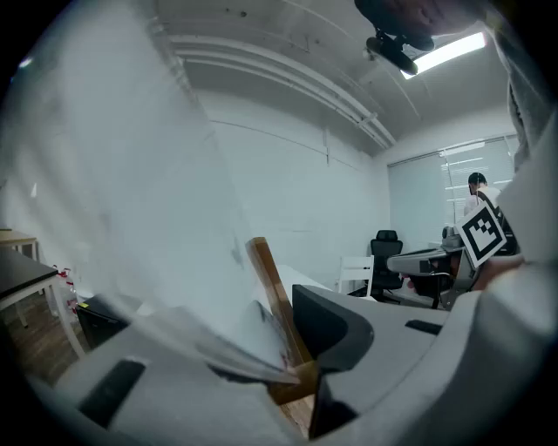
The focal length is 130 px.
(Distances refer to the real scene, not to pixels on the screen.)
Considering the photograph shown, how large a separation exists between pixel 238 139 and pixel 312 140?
0.988 meters

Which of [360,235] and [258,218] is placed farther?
[360,235]

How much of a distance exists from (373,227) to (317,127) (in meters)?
1.978

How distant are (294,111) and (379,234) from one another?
2.302 meters

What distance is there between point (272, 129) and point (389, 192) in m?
2.277

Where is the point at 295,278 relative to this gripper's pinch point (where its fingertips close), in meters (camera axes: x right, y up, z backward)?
(0.092, -0.313, -0.713)

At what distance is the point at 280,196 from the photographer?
1333mm

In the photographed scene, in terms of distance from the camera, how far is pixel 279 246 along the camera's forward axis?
131.3cm

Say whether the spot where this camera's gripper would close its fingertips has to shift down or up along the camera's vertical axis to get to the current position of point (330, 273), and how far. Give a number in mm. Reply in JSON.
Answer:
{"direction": "down", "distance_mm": 623}

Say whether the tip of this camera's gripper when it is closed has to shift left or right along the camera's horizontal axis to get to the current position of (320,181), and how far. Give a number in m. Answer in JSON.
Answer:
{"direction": "right", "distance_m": 0.504}

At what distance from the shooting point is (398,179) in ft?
6.048

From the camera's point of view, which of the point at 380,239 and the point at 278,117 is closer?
the point at 278,117

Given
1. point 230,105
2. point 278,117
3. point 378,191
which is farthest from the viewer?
point 378,191

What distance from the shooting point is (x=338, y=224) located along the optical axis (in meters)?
1.707

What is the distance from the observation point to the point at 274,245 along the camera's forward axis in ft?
4.223

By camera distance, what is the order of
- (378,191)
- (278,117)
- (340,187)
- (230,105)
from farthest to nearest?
(378,191) > (340,187) > (278,117) > (230,105)

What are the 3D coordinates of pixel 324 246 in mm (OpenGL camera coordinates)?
(561, -295, -1584)

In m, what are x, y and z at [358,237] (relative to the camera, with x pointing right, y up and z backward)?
(1.263, -0.237, -1.920)

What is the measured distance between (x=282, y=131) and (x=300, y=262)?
153.0 cm

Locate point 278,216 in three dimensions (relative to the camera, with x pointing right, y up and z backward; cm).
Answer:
(-1.3, 6.2, -131.8)

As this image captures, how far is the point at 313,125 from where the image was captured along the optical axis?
5.269 feet

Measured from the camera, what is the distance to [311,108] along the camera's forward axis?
1.619 metres

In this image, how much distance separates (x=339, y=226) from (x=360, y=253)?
0.729 metres

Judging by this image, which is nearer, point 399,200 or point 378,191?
point 399,200

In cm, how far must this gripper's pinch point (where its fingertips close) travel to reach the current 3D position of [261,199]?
118.5

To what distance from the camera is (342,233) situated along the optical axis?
173.4cm

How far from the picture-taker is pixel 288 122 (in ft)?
4.653
